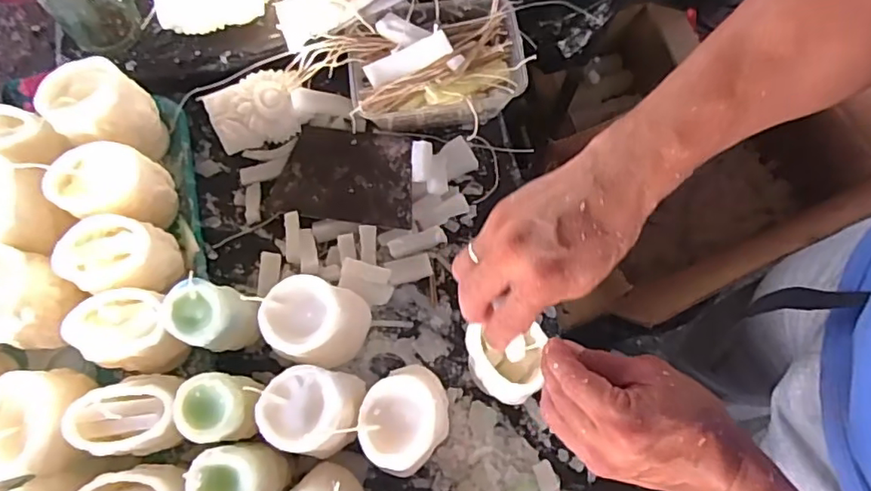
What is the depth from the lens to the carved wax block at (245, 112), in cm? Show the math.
Edges: (210, 123), (301, 85)
Real span across the view ≈ 10.0 cm
Apparent span = √((301 - 210)² + (123 - 85)²) = 99 px
Focal length ≈ 570 px
Distance from the camera = focal length × real span / apparent span = 570 × 10.0 / 99 = 57.6 cm
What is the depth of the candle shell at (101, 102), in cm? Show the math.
Edges: (52, 71), (159, 160)
Real span across the view ≈ 13.1 cm
Apparent span = √((159 - 52)² + (160 - 71)²) = 139 px
Distance from the camera = focal length × real span / apparent span = 570 × 13.1 / 139 = 53.7 cm
